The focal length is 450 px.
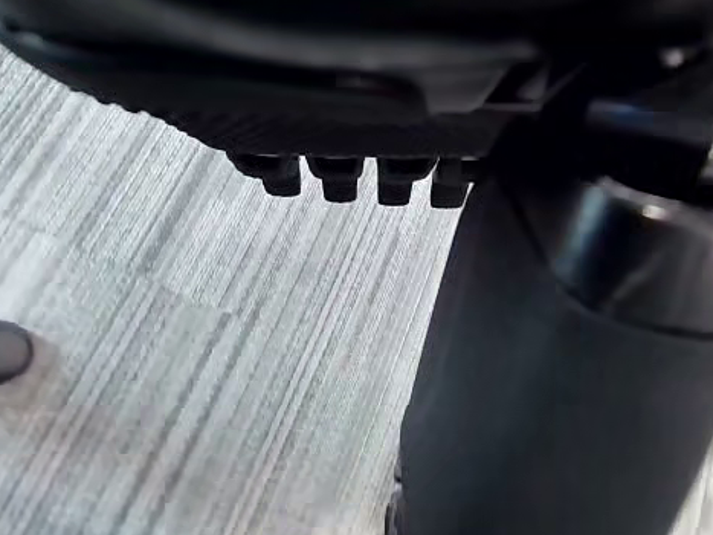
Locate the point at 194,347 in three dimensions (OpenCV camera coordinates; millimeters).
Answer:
(-187, 92, 537)

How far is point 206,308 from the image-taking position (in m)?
0.545

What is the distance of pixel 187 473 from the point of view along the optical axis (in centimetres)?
52.1

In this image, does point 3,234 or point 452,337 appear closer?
point 452,337

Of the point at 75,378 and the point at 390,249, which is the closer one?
the point at 75,378

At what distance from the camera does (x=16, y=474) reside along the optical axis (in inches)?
18.37

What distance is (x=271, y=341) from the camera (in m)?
0.570

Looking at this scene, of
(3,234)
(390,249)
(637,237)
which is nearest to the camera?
(637,237)

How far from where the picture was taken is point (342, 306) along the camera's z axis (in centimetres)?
61.2

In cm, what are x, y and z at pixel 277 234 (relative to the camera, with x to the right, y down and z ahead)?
(-10.2, -4.2, 58.5)

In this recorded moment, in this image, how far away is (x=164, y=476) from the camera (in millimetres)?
513

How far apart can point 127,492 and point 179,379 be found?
0.403 ft

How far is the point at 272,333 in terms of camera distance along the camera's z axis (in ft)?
1.875

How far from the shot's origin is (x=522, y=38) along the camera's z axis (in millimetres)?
44

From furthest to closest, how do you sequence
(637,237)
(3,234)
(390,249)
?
(390,249)
(3,234)
(637,237)

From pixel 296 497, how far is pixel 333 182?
0.523 meters

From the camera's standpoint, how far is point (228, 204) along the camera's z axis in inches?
22.31

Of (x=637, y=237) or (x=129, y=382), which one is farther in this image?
(x=129, y=382)

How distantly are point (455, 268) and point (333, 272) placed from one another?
55.2 cm

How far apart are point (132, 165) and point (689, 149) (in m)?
0.580

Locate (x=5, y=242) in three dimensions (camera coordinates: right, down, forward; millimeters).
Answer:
(-364, -27, 488)

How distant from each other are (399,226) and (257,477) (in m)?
0.372

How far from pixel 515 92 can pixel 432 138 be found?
1.6 cm
